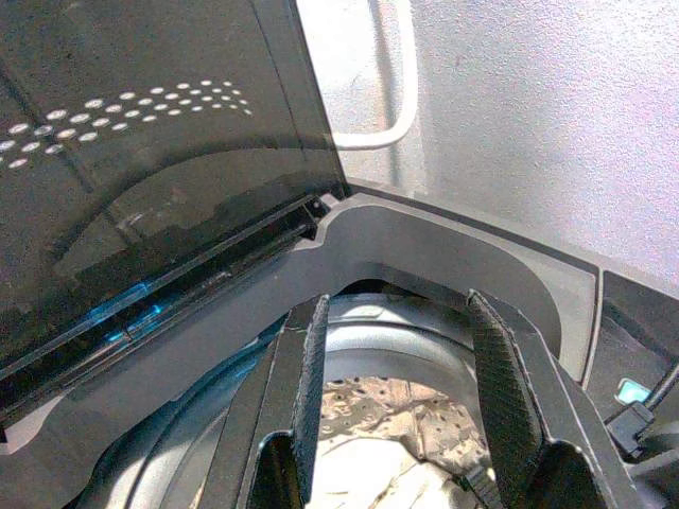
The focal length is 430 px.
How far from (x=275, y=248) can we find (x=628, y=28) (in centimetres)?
51.9

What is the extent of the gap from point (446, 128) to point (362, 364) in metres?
0.48

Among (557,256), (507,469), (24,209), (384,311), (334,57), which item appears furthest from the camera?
(334,57)

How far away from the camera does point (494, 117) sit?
2.341 ft

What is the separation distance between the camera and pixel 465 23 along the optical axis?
2.222 feet

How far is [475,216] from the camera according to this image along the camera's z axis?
390mm

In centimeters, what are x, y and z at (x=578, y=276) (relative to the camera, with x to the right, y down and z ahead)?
(17.9, 2.1, 31.8)

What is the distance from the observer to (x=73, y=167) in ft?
0.95

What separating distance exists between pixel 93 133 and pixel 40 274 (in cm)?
10.4

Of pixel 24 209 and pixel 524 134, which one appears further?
pixel 524 134

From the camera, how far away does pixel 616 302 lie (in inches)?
11.84

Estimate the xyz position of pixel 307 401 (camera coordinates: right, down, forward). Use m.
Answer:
(-0.006, 0.029, 0.081)

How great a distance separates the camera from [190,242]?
0.37m

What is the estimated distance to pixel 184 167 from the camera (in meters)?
0.34

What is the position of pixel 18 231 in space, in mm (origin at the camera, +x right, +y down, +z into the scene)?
(-208, -11, 278)

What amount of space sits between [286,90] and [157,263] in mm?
188

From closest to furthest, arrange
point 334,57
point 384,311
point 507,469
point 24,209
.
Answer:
point 507,469 → point 24,209 → point 384,311 → point 334,57

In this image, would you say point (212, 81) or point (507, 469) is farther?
point (212, 81)

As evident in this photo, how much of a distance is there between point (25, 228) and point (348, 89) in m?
0.48

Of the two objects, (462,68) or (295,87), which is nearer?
(295,87)

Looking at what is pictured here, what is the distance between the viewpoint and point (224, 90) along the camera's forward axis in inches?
13.71

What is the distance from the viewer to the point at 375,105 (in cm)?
69.0

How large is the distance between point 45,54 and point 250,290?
22.6cm
